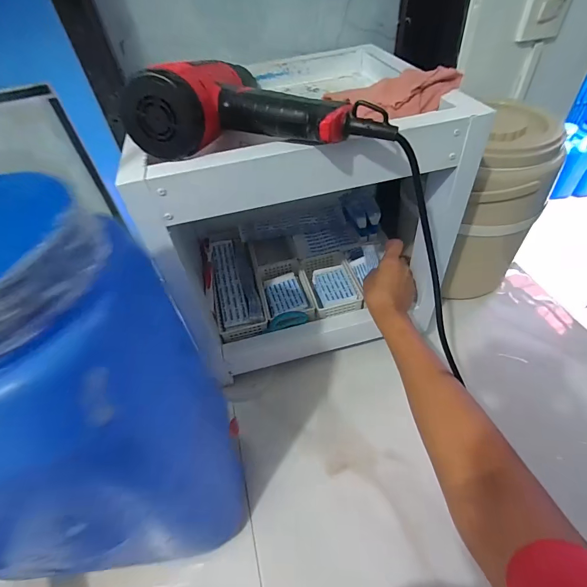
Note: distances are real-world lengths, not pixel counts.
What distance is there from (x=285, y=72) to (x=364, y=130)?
0.311 metres

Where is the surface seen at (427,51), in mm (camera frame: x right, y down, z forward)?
(210, -381, 548)

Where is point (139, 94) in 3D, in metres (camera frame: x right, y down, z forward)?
(-0.129, -0.166, 0.290)

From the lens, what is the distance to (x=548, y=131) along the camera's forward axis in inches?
18.35

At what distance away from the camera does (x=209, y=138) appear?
0.328 meters

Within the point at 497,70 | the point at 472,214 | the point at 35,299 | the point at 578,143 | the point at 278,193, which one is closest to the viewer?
the point at 35,299

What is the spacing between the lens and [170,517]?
0.294 metres

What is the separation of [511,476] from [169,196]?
37.6 centimetres

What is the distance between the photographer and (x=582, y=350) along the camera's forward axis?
551mm

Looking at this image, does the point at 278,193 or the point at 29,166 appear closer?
the point at 278,193

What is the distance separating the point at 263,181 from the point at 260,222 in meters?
0.323

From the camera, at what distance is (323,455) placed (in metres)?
0.480

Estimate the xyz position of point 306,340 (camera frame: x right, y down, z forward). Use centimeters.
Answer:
(2.0, 7.1, 52.7)

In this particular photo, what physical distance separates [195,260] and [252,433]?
0.316m

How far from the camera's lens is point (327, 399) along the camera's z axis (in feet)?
1.751

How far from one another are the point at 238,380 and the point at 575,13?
29.76 inches

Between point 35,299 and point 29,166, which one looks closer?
point 35,299

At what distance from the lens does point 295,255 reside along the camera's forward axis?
2.041 ft

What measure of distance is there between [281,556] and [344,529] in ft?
0.268

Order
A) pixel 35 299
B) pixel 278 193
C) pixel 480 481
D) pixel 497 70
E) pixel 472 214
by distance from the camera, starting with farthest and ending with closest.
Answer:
pixel 497 70 > pixel 472 214 > pixel 278 193 > pixel 480 481 > pixel 35 299

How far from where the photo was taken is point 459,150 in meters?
0.353

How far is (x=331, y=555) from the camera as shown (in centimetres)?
41.6

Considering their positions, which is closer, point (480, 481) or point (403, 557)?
point (480, 481)
